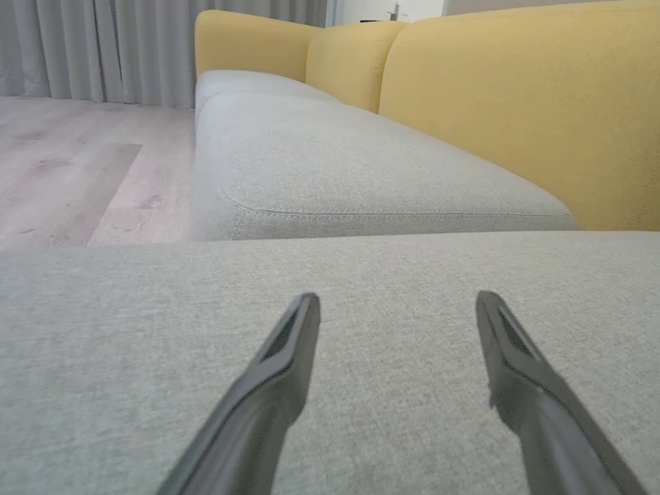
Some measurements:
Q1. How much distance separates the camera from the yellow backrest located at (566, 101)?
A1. 670 mm.

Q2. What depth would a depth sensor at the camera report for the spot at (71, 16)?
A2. 2872 mm.

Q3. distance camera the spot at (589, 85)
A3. 626 mm.

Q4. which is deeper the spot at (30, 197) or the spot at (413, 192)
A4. The spot at (30, 197).

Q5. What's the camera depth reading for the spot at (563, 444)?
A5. 58 mm.

